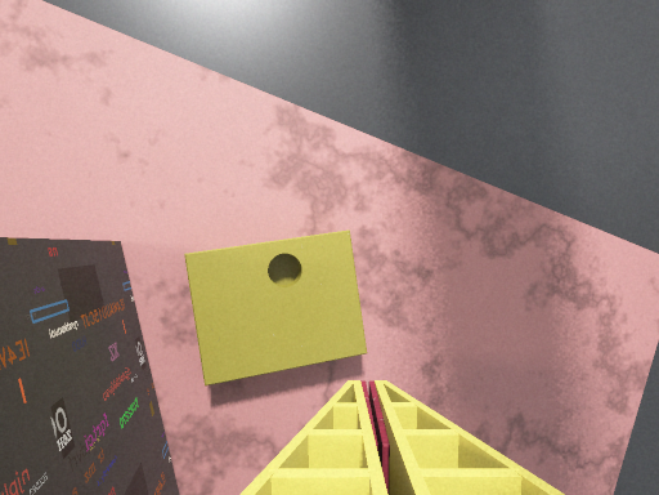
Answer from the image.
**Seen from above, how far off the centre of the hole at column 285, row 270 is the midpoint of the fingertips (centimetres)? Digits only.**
4

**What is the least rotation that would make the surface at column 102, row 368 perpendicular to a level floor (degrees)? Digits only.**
0

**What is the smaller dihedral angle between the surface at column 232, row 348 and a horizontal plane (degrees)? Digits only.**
0

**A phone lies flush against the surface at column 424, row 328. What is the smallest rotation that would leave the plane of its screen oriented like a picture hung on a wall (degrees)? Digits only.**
90

